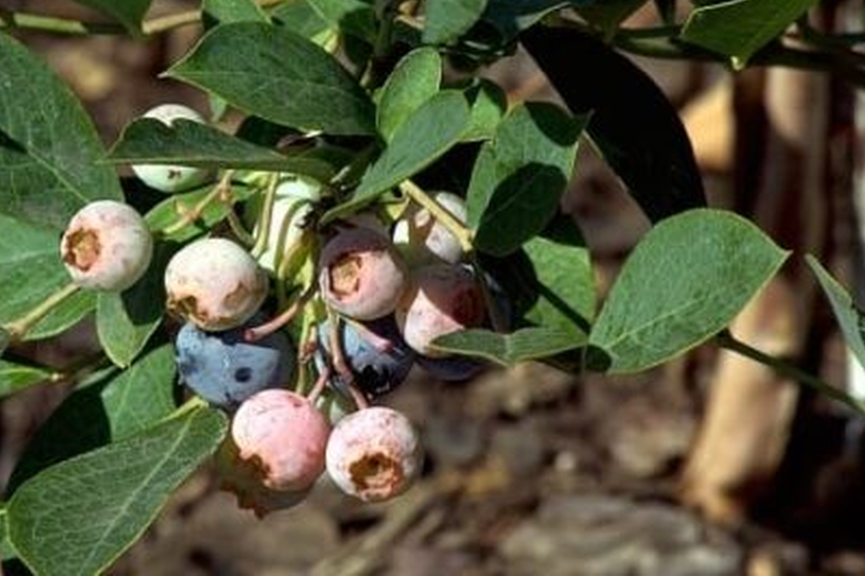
Between the pale white blueberry at (x=214, y=285) and point (x=131, y=16), the lens is nearest to the pale white blueberry at (x=214, y=285).
Relative to the camera, the blueberry cluster sits at a depth of 38.1 cm.
The ripe blue blueberry at (x=233, y=364) appears at a camera distance of 38.2 cm.
Straight-line distance, the pale white blueberry at (x=214, y=285) to the blueberry cluster at (x=331, y=316): 1.9 cm.
The estimated depth of point (x=309, y=374) from the camera is 39.1 cm.
The distance between the lens and point (x=353, y=305) is 37.1 cm.
